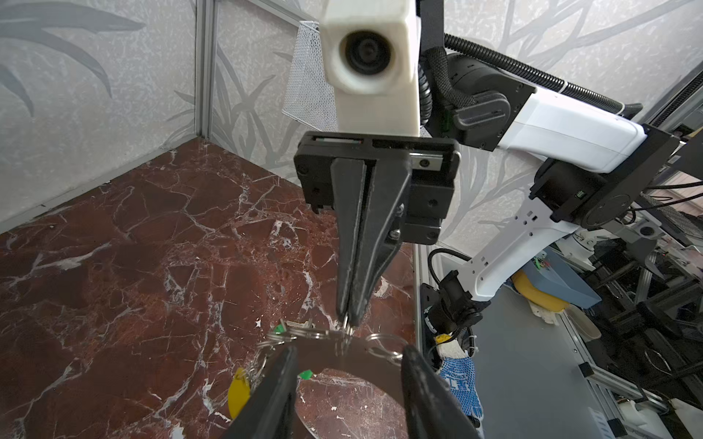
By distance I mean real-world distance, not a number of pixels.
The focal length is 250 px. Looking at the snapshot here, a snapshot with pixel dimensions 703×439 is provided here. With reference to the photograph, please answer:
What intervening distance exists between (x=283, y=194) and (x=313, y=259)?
21.8 centimetres

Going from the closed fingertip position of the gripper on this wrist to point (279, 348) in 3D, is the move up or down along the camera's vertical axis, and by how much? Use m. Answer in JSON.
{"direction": "down", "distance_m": 0.084}

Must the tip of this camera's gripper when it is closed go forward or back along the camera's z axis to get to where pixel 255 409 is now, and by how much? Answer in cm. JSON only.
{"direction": "back", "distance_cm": 3.0}

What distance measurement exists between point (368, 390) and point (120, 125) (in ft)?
2.31

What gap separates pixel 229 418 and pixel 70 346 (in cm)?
21.9

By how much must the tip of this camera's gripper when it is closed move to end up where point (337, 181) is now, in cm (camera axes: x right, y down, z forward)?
(-0.6, -7.0, 4.3)

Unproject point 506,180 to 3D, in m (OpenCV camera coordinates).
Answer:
(0.437, -0.100, 0.693)

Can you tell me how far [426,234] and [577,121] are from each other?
215 mm

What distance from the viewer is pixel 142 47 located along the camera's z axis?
1.652ft

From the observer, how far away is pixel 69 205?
1.429 feet

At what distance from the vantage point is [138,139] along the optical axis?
0.58 metres

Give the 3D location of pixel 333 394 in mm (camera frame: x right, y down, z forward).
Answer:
(-27, 265, 397)

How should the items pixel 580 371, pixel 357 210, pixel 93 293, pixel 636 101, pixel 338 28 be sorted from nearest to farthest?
pixel 338 28 < pixel 357 210 < pixel 93 293 < pixel 636 101 < pixel 580 371

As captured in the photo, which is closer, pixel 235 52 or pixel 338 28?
pixel 338 28

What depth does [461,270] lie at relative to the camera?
48.7 cm

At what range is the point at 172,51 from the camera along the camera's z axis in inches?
22.45

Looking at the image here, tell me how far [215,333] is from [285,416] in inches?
15.06

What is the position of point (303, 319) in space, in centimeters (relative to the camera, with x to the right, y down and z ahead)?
(-8.8, 17.7, 46.4)

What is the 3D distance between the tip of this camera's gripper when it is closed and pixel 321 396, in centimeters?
36.5

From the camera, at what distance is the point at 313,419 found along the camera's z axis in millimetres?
365

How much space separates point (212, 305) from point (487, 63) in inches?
19.18

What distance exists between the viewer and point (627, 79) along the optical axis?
527 mm

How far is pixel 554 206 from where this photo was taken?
353 millimetres

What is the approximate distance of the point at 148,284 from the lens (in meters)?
0.40

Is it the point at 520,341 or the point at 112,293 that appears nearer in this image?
the point at 112,293

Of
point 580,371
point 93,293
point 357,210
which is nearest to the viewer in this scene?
point 357,210
